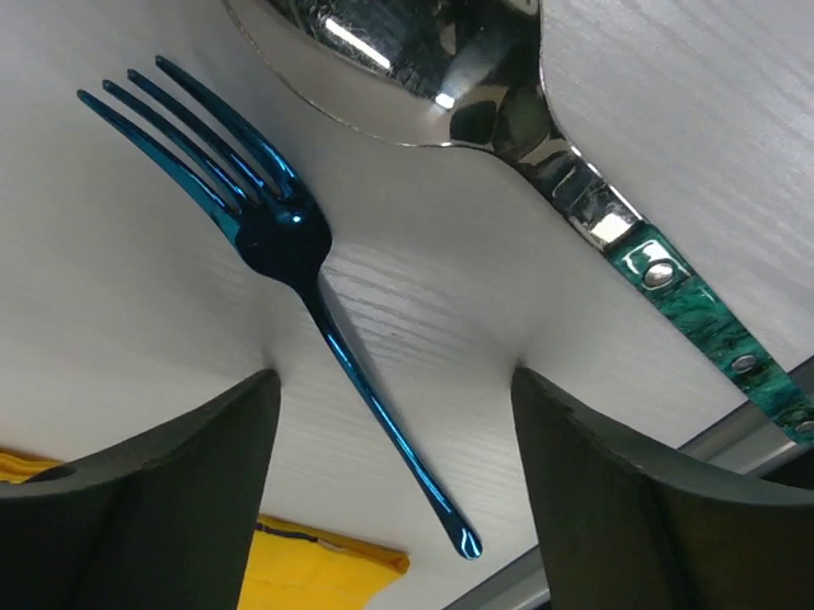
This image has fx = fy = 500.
### Which of the two, the yellow cloth at (312,571) or the dark blue fork at (272,221), is farther from the gripper's fingertips right now?
The yellow cloth.

### relative to the shiny spoon at (436,73), is the yellow cloth at (312,571) left or right in the picture?
Left.

### Does the shiny spoon at (436,73) have to move farther from or closer to the camera to get to the yellow cloth at (312,571)?
Farther.

### Ignoring left and right, is the yellow cloth at (312,571) up or down from the shiny spoon at (436,73) in the picture?
Down.

